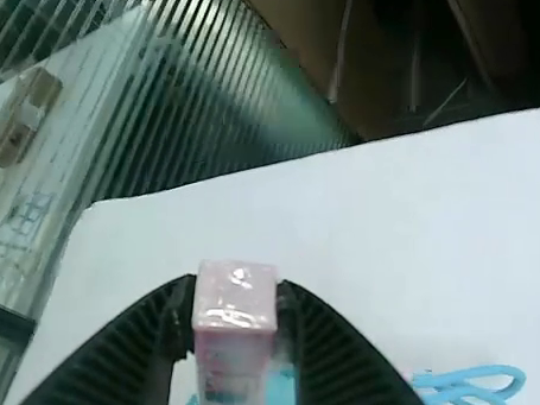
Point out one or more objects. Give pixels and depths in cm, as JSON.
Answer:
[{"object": "pink wrapped block", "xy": [236, 350], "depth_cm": 12.5}]

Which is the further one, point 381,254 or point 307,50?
point 307,50

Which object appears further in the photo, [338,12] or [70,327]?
[338,12]

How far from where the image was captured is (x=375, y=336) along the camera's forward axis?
396 mm

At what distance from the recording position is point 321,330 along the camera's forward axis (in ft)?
0.37

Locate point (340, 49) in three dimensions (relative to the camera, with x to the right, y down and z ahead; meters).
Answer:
(0.203, -0.444, 1.579)

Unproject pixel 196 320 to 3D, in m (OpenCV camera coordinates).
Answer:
(-0.017, 0.027, 0.120)

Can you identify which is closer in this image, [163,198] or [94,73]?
[163,198]

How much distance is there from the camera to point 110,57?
3.236ft

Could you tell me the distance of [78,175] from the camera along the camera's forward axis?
84.9 centimetres

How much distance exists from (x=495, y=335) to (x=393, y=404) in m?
0.29

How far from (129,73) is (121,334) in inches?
37.50

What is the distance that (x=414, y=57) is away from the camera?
5.968ft

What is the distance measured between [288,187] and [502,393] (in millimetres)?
281

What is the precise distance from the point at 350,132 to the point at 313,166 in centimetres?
108.2

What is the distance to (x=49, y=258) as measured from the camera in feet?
2.47

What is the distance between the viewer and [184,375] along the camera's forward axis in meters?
0.48

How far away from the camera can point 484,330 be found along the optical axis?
1.166ft
